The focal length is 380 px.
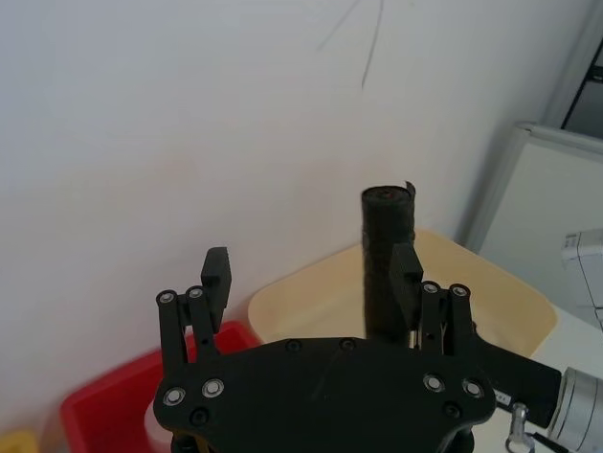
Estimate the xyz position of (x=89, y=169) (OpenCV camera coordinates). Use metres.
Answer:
(-0.156, -0.042, 0.276)

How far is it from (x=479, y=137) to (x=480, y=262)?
0.244 m

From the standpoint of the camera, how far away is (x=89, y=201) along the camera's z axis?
0.937ft

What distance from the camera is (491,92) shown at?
2.085 ft

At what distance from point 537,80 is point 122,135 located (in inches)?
31.21

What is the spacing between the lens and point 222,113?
1.076 feet

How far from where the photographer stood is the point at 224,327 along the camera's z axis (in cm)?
41.9

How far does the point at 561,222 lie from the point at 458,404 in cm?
70.9

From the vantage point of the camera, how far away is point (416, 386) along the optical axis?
0.098m

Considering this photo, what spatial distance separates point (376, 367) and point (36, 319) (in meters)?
0.304

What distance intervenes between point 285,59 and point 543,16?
1.822 feet

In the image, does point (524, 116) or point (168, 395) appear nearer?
point (168, 395)

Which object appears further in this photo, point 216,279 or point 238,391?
point 216,279

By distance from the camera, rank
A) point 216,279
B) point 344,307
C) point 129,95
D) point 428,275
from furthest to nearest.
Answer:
point 428,275 > point 344,307 > point 129,95 > point 216,279

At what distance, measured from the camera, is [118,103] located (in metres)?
0.270

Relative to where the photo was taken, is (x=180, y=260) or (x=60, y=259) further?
(x=180, y=260)

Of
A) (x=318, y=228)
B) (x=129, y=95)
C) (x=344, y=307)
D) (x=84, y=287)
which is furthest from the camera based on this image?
(x=344, y=307)

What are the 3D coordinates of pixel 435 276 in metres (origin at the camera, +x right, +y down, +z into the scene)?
(0.224, 0.083, 0.629)

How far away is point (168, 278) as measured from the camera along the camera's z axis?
366mm

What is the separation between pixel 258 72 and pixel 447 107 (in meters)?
0.350

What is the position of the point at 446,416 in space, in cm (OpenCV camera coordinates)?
(3.5, 4.6, 9.1)

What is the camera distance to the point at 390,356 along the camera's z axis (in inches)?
4.21

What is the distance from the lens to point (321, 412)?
0.093 metres
